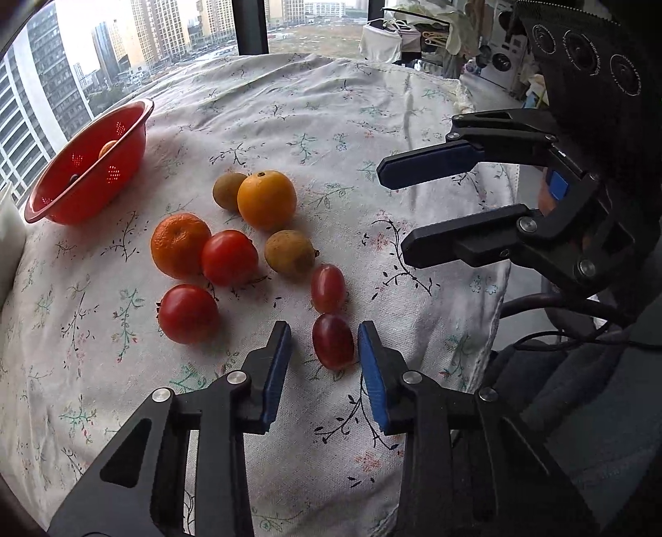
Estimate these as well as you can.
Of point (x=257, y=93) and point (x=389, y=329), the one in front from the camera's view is point (x=389, y=329).
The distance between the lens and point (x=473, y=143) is 10.4 centimetres.
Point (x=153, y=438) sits 4.7 centimetres from the camera.
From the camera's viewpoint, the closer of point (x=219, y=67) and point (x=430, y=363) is point (x=430, y=363).
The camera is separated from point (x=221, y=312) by 14.9 centimetres.
